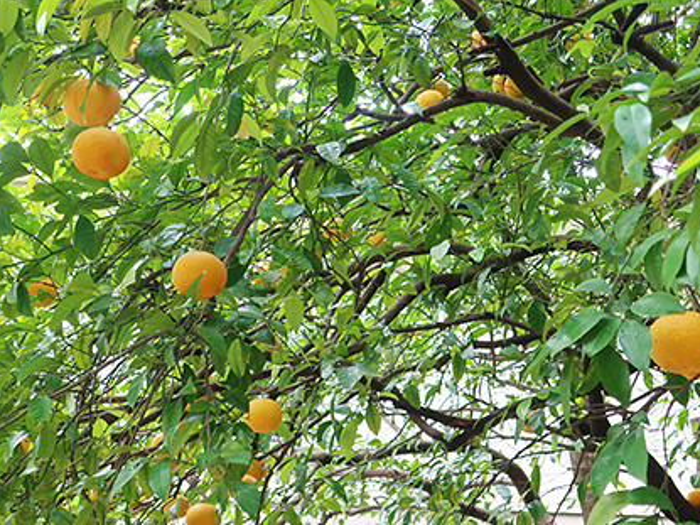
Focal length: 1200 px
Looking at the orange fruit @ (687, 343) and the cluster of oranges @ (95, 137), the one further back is the cluster of oranges.
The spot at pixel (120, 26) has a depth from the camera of 1.33 m.
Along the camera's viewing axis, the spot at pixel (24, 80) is 1.49 m out.
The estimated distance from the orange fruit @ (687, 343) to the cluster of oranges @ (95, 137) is 0.83 m.
